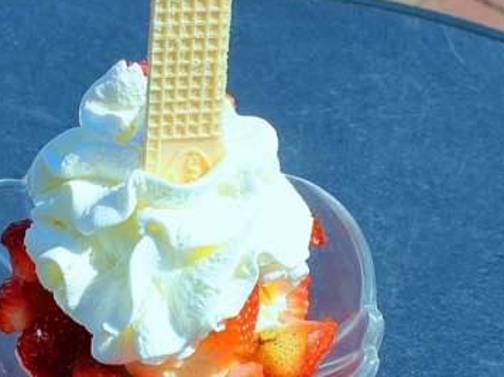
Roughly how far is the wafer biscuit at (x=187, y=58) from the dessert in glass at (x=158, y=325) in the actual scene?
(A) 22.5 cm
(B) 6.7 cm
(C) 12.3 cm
(B) 6.7 cm
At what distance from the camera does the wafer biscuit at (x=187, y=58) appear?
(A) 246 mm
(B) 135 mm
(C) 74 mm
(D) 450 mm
(D) 450 mm
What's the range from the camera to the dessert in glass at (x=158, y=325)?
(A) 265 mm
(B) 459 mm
(B) 459 mm
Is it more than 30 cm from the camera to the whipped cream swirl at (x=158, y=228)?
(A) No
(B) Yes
(B) Yes
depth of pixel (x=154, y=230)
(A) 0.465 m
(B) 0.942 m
(A) 0.465 m
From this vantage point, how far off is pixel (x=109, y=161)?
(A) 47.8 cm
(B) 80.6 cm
(A) 47.8 cm
